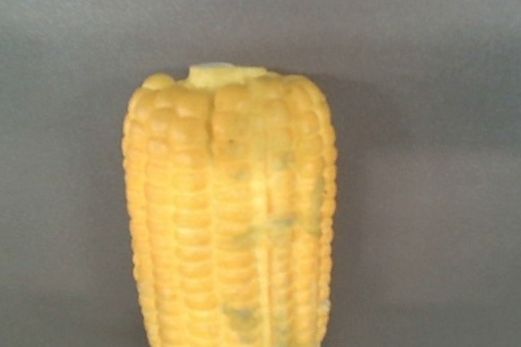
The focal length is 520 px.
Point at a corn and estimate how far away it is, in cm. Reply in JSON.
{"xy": [231, 146], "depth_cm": 11.2}
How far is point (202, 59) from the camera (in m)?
0.143
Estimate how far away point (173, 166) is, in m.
0.112
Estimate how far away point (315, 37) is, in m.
0.140
